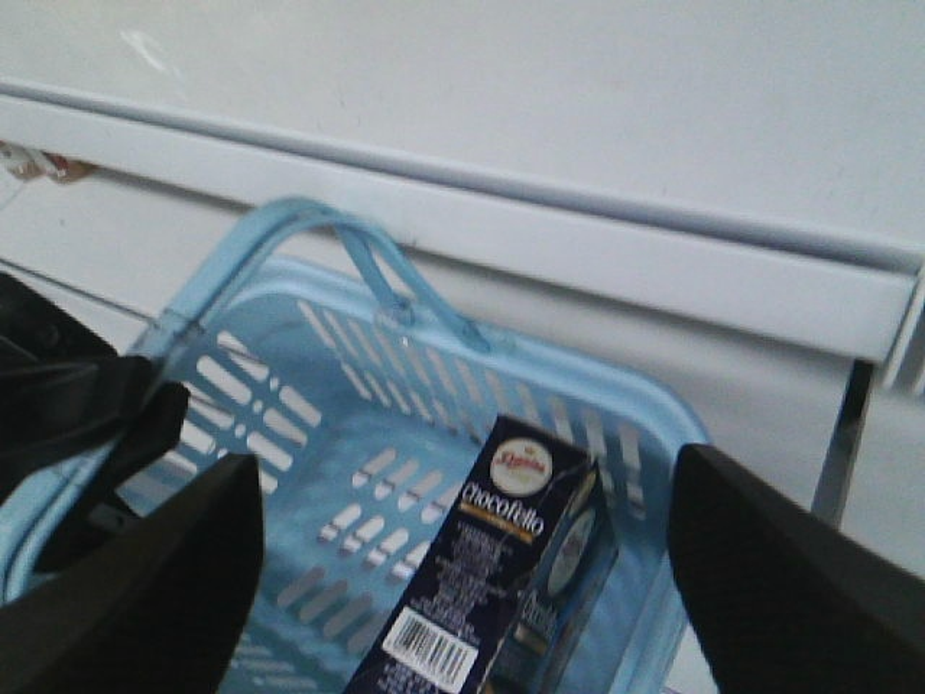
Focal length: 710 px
<question>Ignoring left-right and up-down, how far ahead of the fingers along the approach axis is the box?
1) 43 mm 2) 86 mm</question>
<answer>2</answer>
<question>wrist view, how much up or down to line the jaws with the box?
1) up: 104 mm 2) down: 104 mm</question>
<answer>2</answer>
<question>What is the lateral distance, with direction, from the gripper tips to the box in mm?</question>
<answer>Right: 10 mm</answer>
